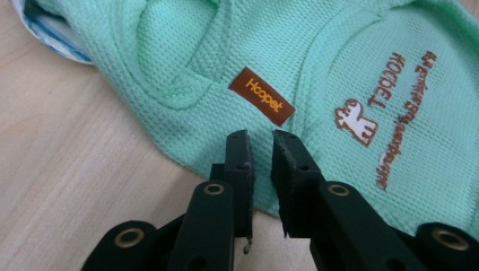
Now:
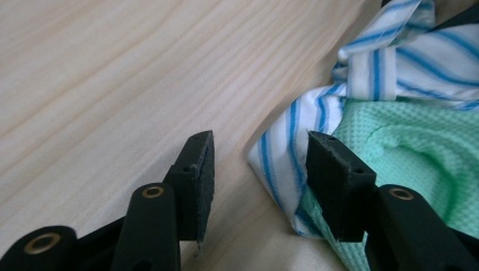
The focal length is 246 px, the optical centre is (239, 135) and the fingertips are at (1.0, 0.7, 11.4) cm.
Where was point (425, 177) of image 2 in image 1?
[200, 15]
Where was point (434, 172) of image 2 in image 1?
[208, 9]
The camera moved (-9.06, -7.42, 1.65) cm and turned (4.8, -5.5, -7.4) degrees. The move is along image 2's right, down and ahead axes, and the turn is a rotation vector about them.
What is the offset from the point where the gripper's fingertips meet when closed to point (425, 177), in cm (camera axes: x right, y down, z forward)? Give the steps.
Same point in image 1: (200, 15)
Lens distortion: small
With the camera's turn undone = (200, 15) rotated by (-4.8, 5.5, 7.4) degrees = (239, 38)
Disparity in x = 239 - 425 = -186 px
Pixels from centre = 239 - 239 = 0 px
Depth = (focal length · move right - pixels from centre · move ahead) / disparity = (246 · (-9.06) - 0 · 1.65) / (-186) = (-2228.76 - 0) / (-186) = -2228.76 / (-186) = 12.0 cm
Right of the camera = (x - centre x) · depth / focal length = (425 - 239) · 12.0 / 246 = 9.1 cm
Down from the camera = (y - centre y) · depth / focal length = (177 - 135) · 12.0 / 246 = 2.0 cm
Offset = (right, down, depth) - fingertips = (9.1, 2.0, 12.0) - (1.0, 0.7, 11.4) = (8.1, 1.3, 0.6) cm
Between the fingers? no
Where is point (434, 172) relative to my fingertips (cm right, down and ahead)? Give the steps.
Same point in image 1: (208, 9)
Lens distortion: small
With the camera's turn undone = (208, 9) rotated by (-4.8, 5.5, 7.4) degrees = (247, 33)
Disparity in x = 247 - 434 = -187 px
Pixels from centre = 247 - 239 = 8 px
Depth = (focal length · move right - pixels from centre · move ahead) / disparity = (246 · (-9.06) - 8 · 1.65) / (-187) = (-2228.76 - 13.2) / (-187) = -2241.96 / (-187) = 12.0 cm
Right of the camera = (x - centre x) · depth / focal length = (434 - 239) · 12.0 / 246 = 9.5 cm
Down from the camera = (y - centre y) · depth / focal length = (172 - 135) · 12.0 / 246 = 1.8 cm
Offset = (right, down, depth) - fingertips = (9.5, 1.8, 12.0) - (1.0, 0.7, 11.4) = (8.5, 1.1, 0.6) cm
Between the fingers? no
